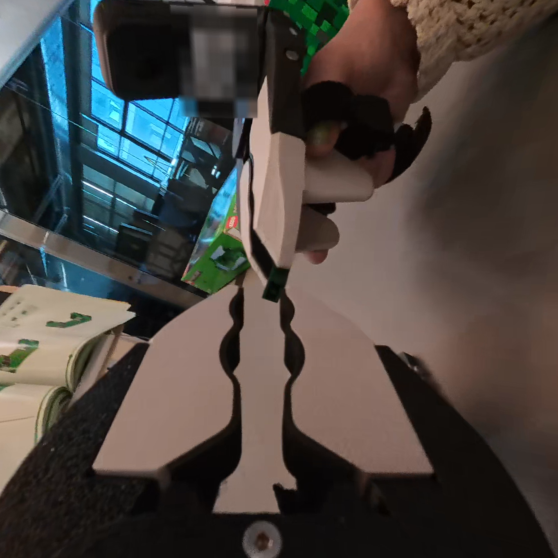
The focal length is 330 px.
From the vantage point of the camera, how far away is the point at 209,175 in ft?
13.77

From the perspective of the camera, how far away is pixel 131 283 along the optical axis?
12.660 ft

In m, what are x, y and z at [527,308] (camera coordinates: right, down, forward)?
(0.109, 0.015, 0.152)

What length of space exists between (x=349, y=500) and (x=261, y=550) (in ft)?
0.06

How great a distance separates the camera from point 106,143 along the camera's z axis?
15.581 feet

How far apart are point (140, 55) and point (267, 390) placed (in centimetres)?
27.6

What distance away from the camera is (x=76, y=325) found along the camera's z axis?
46.5 centimetres

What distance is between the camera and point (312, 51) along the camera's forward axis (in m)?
0.39

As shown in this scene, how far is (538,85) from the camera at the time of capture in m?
0.21

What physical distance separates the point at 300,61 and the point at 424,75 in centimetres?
10.6

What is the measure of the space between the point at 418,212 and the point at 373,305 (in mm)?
73

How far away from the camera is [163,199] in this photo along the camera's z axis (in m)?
4.50

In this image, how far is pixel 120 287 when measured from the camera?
390.3 cm

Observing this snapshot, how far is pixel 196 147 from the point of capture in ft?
14.17

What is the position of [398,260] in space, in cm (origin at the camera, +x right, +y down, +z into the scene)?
(8.3, -1.1, 24.2)

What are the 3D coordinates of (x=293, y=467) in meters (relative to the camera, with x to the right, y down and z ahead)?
(0.003, 0.045, 0.073)
